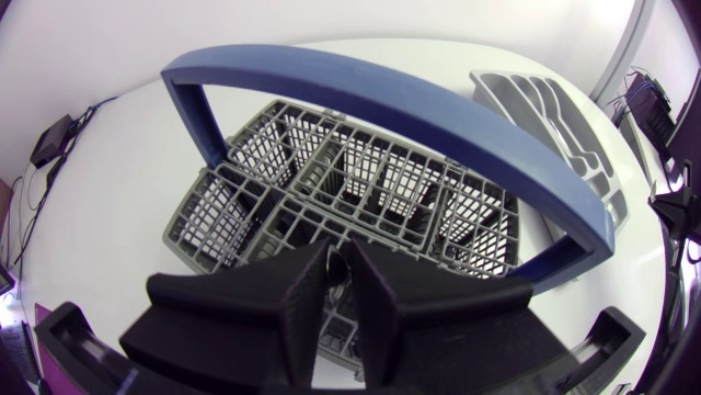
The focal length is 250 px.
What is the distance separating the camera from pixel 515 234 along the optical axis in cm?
13.4

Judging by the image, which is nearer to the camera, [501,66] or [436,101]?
[436,101]

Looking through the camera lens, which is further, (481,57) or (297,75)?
(481,57)

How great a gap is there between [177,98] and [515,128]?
0.14 meters

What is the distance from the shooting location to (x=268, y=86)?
6.8 cm

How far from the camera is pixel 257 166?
0.550 ft

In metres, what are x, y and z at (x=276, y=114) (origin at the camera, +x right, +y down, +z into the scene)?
(-0.051, -0.052, 0.192)

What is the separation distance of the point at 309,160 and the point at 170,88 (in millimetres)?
101

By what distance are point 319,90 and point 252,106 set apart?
1.167ft

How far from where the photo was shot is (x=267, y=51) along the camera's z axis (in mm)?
70

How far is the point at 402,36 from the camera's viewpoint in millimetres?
524

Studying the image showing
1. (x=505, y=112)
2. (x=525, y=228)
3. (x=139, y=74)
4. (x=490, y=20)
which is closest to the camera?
(x=525, y=228)

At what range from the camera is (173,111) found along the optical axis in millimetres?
382

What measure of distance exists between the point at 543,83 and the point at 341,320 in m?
0.56

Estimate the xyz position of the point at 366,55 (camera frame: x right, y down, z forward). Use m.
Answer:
(0.053, -0.249, 0.456)

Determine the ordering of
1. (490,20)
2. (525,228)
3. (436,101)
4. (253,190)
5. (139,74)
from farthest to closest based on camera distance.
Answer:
(490,20), (139,74), (525,228), (253,190), (436,101)

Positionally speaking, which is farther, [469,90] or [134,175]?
[469,90]

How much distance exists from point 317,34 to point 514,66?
1.661 ft

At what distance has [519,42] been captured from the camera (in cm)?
53.6

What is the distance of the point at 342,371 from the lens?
185mm

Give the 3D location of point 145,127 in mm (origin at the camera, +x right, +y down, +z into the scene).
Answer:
(-377, -99, 365)

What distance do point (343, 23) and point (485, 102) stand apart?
346 mm

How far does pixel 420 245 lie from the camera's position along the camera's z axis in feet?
0.44
